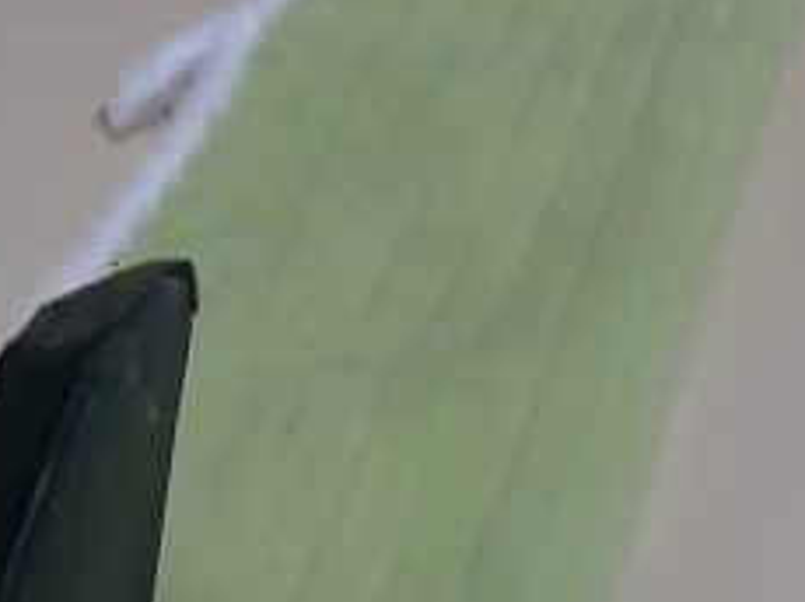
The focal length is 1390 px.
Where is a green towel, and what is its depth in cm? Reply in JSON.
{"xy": [449, 208], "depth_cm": 28.3}
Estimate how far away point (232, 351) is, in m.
0.263
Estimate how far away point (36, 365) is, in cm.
9.9
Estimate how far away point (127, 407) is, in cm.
10.5
